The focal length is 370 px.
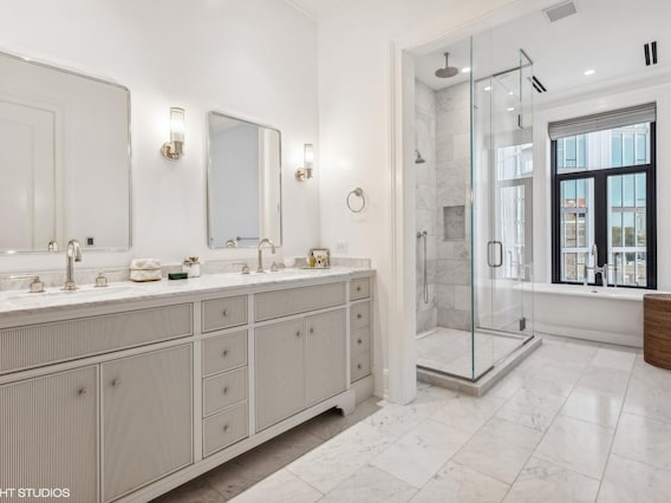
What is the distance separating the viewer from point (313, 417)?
91.1 inches

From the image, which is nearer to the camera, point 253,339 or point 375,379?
point 253,339

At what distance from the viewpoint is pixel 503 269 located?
3.46 meters

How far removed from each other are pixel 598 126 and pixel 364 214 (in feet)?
11.9

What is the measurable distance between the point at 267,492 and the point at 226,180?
184cm

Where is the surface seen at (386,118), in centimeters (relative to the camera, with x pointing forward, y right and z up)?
(252, 36, 92)

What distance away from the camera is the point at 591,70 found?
386cm

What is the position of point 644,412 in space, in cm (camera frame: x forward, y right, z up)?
(229, 201, -105)

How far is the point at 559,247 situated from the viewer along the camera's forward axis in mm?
4719

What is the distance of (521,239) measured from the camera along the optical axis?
3.75 metres

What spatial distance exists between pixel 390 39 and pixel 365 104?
1.47ft

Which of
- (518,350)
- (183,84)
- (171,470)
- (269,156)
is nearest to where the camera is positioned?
(171,470)

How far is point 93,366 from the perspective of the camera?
4.62 ft

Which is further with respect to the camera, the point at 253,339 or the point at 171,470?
the point at 253,339

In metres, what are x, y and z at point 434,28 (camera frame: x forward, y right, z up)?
(2.31, 0.63, 1.42)

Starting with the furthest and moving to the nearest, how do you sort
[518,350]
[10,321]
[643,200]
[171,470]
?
[643,200] → [518,350] → [171,470] → [10,321]

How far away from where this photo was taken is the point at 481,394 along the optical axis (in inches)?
103

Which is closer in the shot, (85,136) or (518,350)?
(85,136)

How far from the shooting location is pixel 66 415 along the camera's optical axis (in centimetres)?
135

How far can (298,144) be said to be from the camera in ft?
9.63

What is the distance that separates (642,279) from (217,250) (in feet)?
15.6

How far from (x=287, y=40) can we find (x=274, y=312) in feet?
7.00

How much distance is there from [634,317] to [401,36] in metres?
3.54
